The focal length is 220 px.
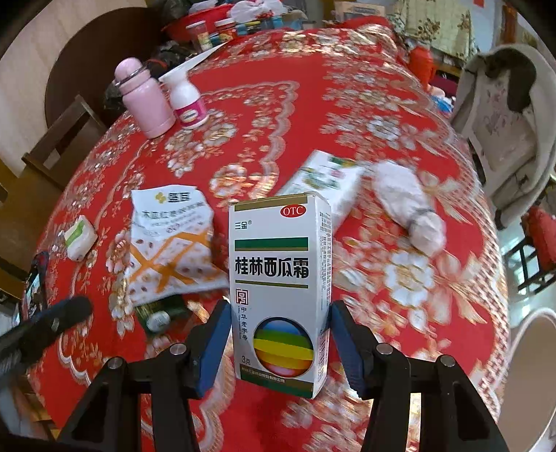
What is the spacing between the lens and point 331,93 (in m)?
0.33

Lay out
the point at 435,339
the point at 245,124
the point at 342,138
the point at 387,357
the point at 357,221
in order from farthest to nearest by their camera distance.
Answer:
the point at 245,124 → the point at 342,138 → the point at 357,221 → the point at 435,339 → the point at 387,357

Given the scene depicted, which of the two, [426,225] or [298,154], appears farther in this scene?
[298,154]

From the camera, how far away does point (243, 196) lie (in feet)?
0.75

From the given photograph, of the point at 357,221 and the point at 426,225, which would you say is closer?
the point at 426,225

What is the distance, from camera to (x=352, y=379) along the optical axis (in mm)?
65

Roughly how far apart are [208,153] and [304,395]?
0.28 m

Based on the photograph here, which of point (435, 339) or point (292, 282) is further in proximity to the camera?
point (435, 339)

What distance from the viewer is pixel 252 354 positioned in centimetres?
9.9

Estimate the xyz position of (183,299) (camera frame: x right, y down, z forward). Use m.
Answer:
(-0.081, 0.061, 0.170)

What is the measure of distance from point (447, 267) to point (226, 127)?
1.077ft

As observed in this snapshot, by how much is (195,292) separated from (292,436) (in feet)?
0.47

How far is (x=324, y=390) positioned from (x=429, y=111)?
16.55 inches

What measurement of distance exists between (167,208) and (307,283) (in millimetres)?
169

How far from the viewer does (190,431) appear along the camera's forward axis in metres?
0.04

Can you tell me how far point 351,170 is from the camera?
17.5 cm

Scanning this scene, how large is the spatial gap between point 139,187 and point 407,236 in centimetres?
33.5

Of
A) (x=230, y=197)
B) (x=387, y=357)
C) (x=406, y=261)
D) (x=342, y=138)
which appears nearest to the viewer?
(x=387, y=357)

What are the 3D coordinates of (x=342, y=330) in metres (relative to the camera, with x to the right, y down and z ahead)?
(0.028, 0.044, 0.086)

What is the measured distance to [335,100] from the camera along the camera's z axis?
31.5cm

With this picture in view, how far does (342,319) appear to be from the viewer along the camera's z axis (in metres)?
0.09

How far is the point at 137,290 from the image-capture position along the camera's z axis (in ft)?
0.47

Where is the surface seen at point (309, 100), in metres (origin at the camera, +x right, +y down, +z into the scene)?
(0.051, -0.204, 0.321)
